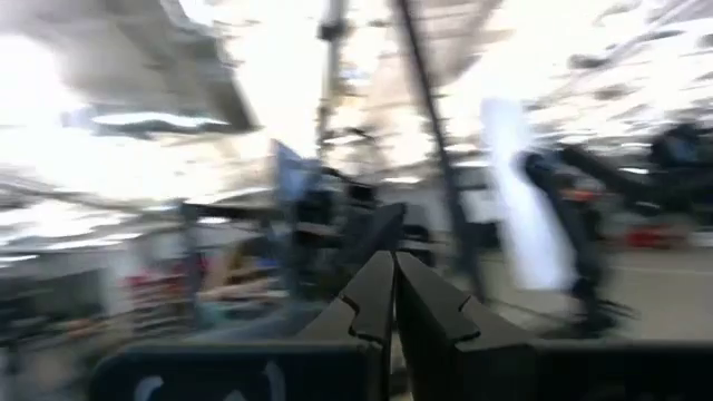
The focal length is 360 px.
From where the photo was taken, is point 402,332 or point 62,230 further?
point 62,230

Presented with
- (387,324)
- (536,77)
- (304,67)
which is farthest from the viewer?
(536,77)

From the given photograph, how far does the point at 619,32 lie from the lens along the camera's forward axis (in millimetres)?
3115

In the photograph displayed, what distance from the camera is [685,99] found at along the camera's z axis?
3.80m

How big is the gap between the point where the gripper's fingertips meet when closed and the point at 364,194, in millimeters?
357

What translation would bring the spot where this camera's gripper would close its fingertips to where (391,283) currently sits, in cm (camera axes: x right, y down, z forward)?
(-0.3, -0.1, -2.7)

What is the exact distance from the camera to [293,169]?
111.5cm

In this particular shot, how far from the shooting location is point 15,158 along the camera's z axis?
3237mm

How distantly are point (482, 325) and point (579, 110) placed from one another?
4.58 metres

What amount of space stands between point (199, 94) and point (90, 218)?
223.3cm

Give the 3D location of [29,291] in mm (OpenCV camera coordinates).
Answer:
(-3008, 798, 3253)

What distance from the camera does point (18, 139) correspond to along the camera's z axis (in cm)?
307.2

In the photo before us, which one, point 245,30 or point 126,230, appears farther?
point 126,230

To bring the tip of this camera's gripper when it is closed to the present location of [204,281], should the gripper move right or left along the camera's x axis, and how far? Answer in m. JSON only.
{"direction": "left", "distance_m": 0.491}

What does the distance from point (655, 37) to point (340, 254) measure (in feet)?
13.45

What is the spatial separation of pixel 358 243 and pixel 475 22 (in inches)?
120.82

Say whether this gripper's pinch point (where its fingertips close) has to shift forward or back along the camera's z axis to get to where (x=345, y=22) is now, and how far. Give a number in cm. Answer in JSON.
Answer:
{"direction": "forward", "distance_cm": 191.8}

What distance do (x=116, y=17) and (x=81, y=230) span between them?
2.67 m

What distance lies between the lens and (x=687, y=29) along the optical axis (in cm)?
314.8

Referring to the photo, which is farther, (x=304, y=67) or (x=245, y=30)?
(x=304, y=67)

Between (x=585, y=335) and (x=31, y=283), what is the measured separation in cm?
434.5

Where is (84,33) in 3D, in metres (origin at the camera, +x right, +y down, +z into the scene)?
(-1.848, -1.139, 2.392)

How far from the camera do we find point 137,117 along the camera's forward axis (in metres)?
3.14

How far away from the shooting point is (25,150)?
10.449 feet

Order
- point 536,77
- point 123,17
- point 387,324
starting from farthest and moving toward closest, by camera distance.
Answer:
point 536,77 > point 123,17 > point 387,324

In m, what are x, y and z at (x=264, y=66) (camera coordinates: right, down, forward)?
(-0.783, -1.132, 2.959)

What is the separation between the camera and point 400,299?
0.289 feet
